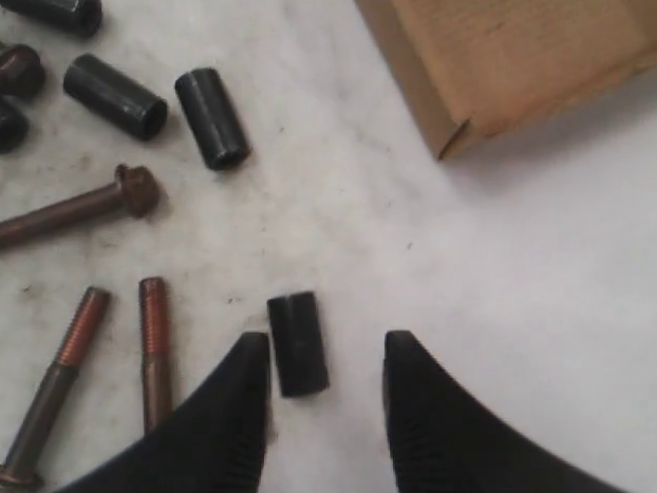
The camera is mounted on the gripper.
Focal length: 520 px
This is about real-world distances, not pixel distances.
From the spot at pixel 350,116, how far is the spot at pixel 397,51? Round it.
3 cm

From the spot at pixel 13,411, how far is the spot at pixel 577,205? Round it.
22 cm

From the spot at pixel 121,103, how far is the spot at pixel 303,128? Round it.
7 cm

Tell me the distance from the viewpoint to the spot at pixel 350,116. Round it.
21 cm

